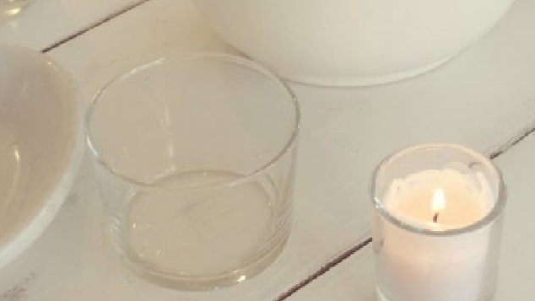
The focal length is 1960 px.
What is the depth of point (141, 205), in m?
0.792
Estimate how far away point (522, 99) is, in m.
0.880
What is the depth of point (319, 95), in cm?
88.6
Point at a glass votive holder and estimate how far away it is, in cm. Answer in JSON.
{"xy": [196, 168], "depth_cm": 85.0}
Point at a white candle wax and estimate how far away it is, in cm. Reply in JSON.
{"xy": [435, 252], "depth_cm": 75.6}
